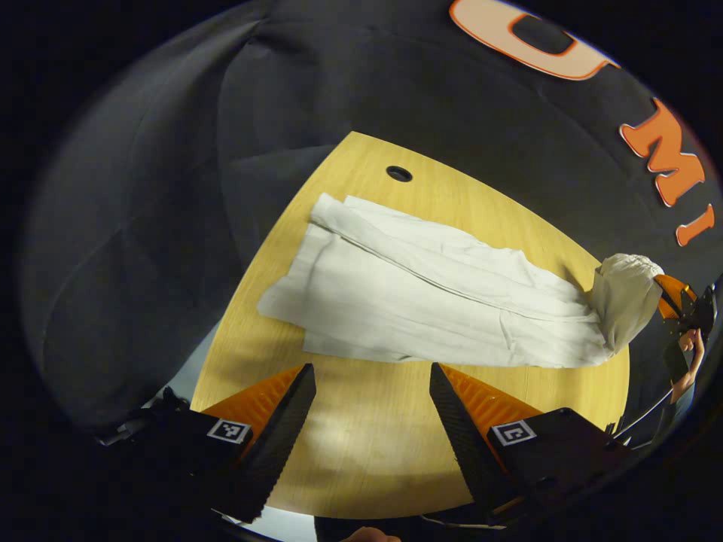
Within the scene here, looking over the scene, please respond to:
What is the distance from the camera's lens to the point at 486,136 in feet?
1.23

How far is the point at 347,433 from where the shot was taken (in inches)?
7.09

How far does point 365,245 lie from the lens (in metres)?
0.28

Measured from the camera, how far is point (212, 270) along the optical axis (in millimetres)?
525

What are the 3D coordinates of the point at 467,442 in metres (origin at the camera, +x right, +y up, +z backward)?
(0.042, -0.080, -0.068)

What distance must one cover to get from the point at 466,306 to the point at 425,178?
0.940ft

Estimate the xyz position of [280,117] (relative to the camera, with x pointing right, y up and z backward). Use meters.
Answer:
(-0.152, 0.320, -0.338)

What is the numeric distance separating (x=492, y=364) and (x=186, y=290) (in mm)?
625

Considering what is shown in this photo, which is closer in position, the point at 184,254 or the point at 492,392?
the point at 492,392

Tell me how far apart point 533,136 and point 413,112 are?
0.840 ft

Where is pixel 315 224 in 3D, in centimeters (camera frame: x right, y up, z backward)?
(-5.6, 6.3, -28.2)

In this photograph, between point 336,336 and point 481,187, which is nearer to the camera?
point 336,336

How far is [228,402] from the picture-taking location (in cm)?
8.6

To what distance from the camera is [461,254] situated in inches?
12.29

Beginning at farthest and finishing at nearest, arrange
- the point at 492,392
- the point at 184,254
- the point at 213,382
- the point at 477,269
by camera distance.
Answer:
the point at 184,254 → the point at 477,269 → the point at 213,382 → the point at 492,392

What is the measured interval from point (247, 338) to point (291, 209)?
18.4 cm

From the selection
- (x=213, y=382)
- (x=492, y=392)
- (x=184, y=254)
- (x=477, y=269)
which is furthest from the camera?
(x=184, y=254)

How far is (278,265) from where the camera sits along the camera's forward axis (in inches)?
9.73

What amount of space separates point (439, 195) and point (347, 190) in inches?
6.83

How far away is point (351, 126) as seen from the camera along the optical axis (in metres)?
0.43

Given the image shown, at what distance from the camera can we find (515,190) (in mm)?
473

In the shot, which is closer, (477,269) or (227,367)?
(227,367)

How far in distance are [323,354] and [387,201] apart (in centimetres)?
26.1
